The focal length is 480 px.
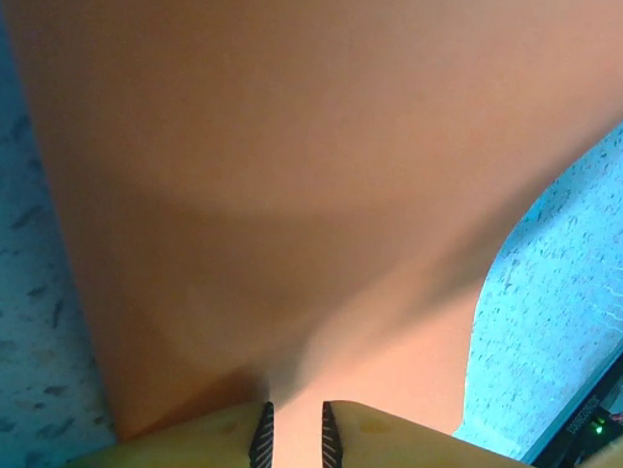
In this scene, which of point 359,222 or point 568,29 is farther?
point 568,29

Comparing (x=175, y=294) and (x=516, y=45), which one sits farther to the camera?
(x=516, y=45)

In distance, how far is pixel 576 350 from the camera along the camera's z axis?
285mm

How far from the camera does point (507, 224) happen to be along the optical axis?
13.8 cm

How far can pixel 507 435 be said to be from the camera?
25.3cm

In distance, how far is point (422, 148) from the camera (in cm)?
9.4

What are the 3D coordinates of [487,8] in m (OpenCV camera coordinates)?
(0.032, -0.041, 0.089)

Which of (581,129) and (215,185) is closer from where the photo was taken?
(215,185)

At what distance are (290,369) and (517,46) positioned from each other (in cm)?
8.1

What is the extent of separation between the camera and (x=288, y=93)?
2.61 inches

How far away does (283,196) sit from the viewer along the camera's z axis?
0.242 ft

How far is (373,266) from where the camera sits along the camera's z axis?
0.100 meters

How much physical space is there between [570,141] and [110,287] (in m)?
0.136

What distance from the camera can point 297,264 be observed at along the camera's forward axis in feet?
0.272

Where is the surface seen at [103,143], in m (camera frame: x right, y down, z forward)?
(-0.023, -0.010, 0.052)

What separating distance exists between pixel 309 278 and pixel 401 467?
0.113 ft

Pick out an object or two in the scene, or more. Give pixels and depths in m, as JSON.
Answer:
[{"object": "orange paper", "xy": [301, 136], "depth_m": 0.071}]
